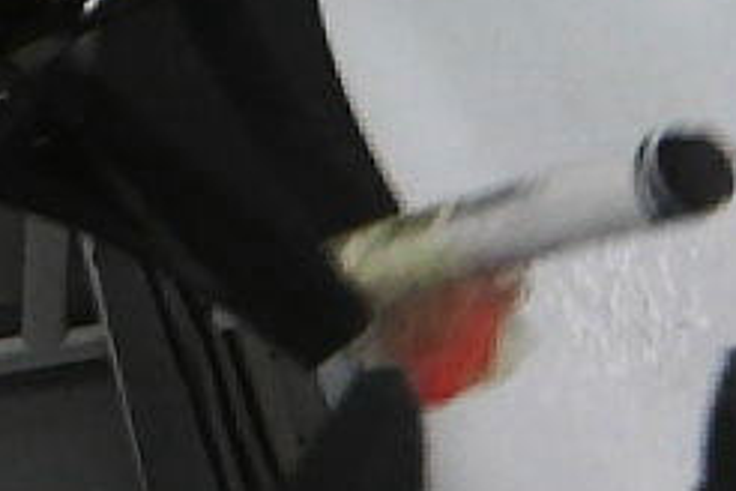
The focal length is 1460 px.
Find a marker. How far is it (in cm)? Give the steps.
Position in the image: (677, 175)
Endpoints: (342, 269), (733, 156)
Span in the image = √((733 − 342)² + (269 − 156)²) = 407 px
Actual span ≈ 7.3 cm
Distance from the camera = focal length × actual span / span in the image = 1460 × 7.3 / 407 = 26.2 cm
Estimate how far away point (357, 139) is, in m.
0.27
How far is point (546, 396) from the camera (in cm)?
42.2
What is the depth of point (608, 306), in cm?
42.8
